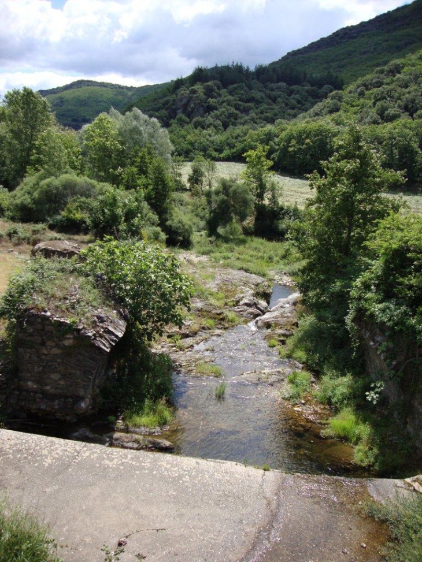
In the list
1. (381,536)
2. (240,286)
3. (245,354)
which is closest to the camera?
(381,536)

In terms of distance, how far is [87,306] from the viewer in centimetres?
979

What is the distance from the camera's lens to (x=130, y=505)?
6191mm

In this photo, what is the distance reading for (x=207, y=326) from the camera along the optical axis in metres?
17.7

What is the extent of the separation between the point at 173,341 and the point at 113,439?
6.64m

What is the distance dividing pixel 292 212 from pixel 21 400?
1437 inches

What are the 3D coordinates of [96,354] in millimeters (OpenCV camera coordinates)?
(-2695, 1733, 9461)

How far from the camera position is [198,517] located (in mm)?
6078

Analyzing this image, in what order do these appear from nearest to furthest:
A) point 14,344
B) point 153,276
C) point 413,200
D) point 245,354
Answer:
point 14,344
point 153,276
point 245,354
point 413,200

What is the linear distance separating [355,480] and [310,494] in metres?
1.15

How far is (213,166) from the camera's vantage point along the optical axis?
158 feet

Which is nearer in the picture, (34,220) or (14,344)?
(14,344)

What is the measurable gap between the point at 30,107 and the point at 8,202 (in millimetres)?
16782

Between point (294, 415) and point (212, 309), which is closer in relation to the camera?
point (294, 415)

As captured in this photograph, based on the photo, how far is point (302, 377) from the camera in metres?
12.7

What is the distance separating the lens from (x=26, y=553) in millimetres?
4711

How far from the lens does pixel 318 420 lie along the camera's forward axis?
10.8 metres

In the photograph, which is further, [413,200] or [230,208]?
[413,200]

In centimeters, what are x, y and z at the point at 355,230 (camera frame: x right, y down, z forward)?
(613, -216, 1703)

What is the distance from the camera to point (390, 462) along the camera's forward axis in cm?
859

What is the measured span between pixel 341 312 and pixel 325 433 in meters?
5.42

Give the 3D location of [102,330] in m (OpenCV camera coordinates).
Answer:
(-2.62, 1.20, 9.64)

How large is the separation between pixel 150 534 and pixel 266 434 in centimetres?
481
